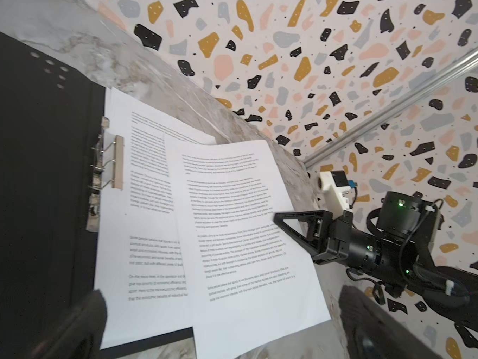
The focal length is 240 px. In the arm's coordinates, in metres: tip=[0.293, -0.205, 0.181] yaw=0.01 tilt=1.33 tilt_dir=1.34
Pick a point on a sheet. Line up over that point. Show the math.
Sheet: pixel (253, 285)
Going straight down, the gripper lands at: (72, 358)
Error right in the image ≈ 0.207 m
Error up in the image ≈ 0.095 m
Image right, in the arm's axes = (cos(yaw), sin(yaw)) = (cos(0.01), sin(0.01)) = (1.000, 0.010)
Image up, in the arm's axes = (-sin(yaw), cos(yaw)) = (-0.010, 1.000)
Move = error right × image right + error up × image up = 0.207 × (1.000, 0.010) + 0.095 × (-0.010, 1.000) = (0.206, 0.097) m
Target = tip + move = (0.293, -0.205) + (0.206, 0.097) = (0.499, -0.108) m
Distance to move = √(0.206² + 0.097²) = 0.228 m
Lined up to begin with (within 0.02 m)? 0.228 ≥ 0.02, so no
